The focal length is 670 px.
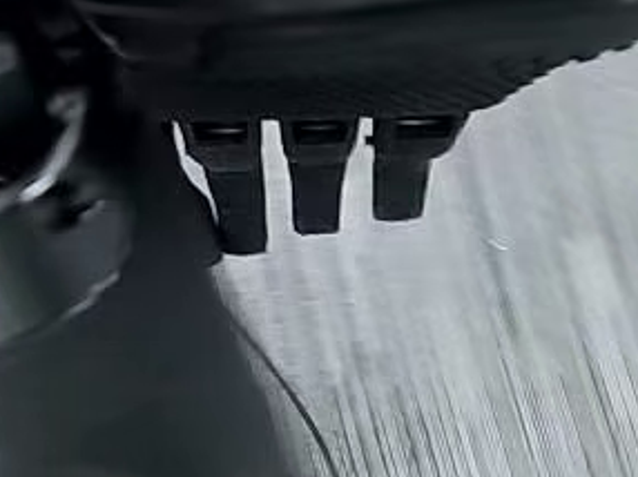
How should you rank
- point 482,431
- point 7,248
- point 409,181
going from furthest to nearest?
point 482,431 > point 409,181 > point 7,248

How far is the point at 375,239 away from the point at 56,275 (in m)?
0.548

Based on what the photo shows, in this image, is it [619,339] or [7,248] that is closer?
[7,248]

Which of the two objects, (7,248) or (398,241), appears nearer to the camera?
(7,248)

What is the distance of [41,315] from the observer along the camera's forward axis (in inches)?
2.44

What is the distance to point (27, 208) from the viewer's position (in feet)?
0.195

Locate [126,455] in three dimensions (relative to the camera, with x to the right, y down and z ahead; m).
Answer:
(-0.022, 0.024, 0.072)

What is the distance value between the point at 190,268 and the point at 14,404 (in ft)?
0.077

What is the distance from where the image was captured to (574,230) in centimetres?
61.9

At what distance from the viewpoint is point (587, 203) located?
0.624 m

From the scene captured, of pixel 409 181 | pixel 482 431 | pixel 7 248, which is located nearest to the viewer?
pixel 7 248

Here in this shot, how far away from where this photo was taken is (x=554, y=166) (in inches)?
24.77

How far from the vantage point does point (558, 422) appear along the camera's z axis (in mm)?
587

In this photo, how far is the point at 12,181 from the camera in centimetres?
6.0

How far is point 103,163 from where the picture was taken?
0.063 metres

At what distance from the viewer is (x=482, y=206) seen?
61.8cm

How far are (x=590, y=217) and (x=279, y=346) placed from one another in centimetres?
29.3

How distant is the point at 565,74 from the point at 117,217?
0.643 meters

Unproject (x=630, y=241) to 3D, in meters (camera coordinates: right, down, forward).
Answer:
(0.267, 0.005, 0.620)

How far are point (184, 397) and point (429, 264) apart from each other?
1.778 ft

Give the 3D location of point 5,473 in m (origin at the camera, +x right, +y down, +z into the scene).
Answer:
(-0.035, 0.026, 0.070)

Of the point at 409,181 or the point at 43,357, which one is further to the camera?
the point at 409,181

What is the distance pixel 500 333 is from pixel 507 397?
0.181 ft
